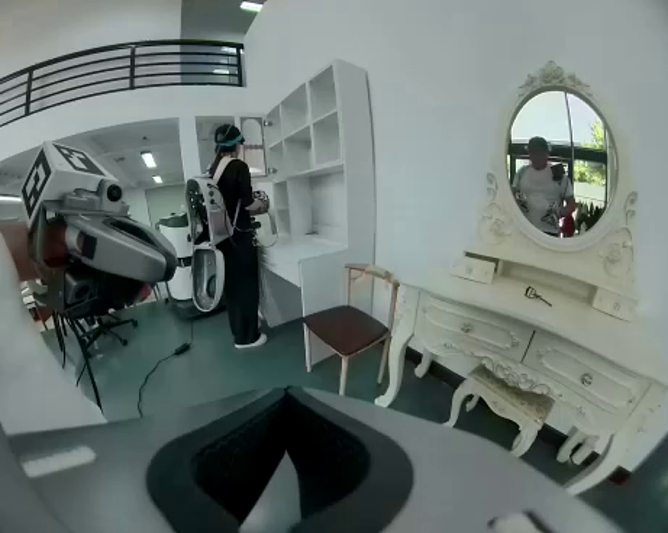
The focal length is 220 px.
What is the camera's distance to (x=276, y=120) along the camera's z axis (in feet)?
5.817

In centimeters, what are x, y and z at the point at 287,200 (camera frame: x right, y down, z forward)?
(-41.3, -61.7, 196.2)

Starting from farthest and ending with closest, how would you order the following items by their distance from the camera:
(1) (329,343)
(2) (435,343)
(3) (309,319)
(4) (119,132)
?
(4) (119,132) > (3) (309,319) > (1) (329,343) > (2) (435,343)

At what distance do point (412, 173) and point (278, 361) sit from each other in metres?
1.600

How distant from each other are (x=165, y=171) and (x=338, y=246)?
4.234 m

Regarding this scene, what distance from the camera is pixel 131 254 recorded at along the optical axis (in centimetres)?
11.4

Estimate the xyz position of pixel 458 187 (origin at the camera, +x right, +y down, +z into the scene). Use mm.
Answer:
(678, -425, 1125)

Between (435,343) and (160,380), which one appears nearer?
(435,343)

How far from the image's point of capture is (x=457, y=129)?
1033mm

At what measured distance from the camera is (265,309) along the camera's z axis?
75.85 inches

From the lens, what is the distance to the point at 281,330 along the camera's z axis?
193.9cm

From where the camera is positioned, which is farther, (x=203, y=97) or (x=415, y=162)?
(x=203, y=97)

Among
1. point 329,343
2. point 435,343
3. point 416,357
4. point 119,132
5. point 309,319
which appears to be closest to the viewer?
point 435,343

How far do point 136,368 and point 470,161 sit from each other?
9.049 feet

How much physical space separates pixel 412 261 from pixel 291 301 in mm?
1131

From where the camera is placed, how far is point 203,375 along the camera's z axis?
4.343 feet

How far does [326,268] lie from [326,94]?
1.287m

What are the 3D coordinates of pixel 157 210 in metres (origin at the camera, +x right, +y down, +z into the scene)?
(-3.570, -1.260, 3.560)

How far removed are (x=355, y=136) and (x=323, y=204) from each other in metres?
0.734

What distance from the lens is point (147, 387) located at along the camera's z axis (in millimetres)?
1116

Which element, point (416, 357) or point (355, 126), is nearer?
point (355, 126)

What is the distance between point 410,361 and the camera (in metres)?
1.604

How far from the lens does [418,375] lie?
57.43 inches
